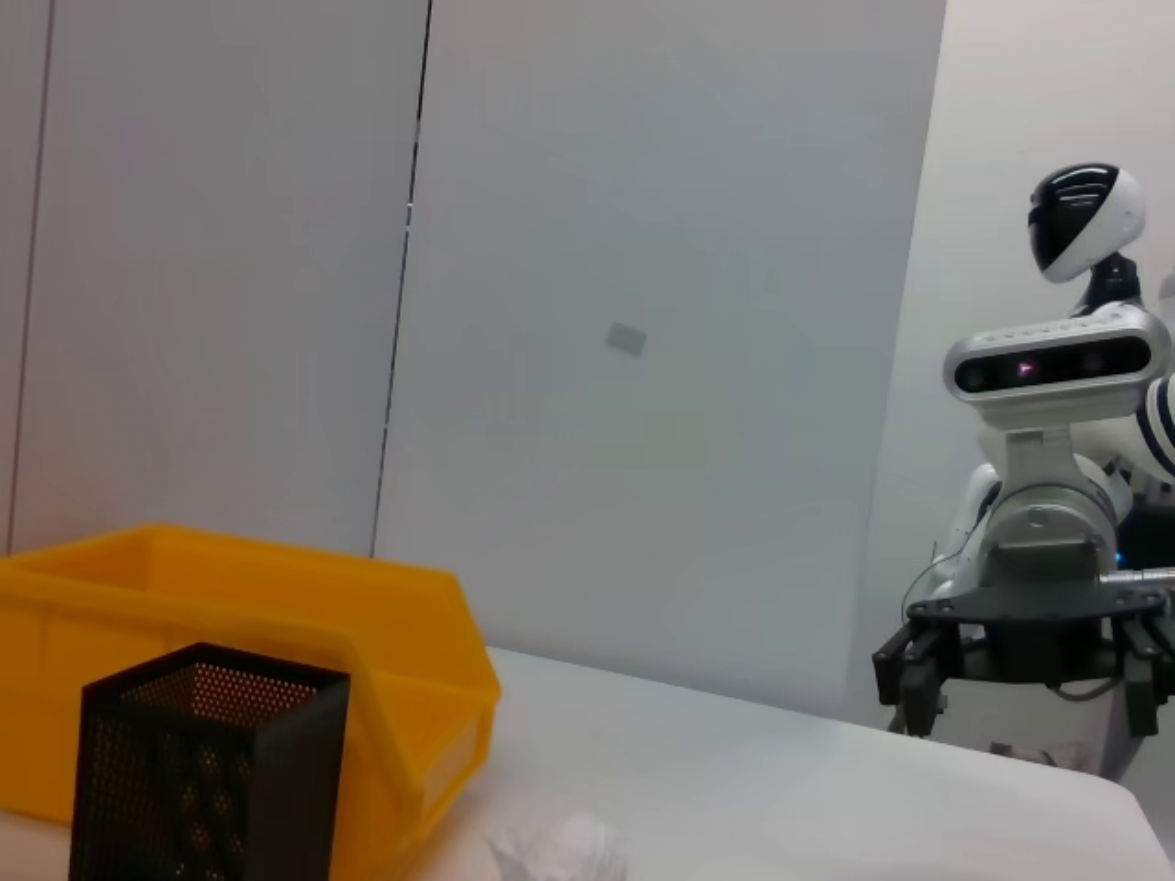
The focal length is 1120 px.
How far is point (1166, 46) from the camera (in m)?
2.51
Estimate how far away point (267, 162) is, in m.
0.71
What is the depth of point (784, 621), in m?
0.87
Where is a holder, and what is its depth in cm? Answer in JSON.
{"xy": [212, 762], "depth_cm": 38.6}
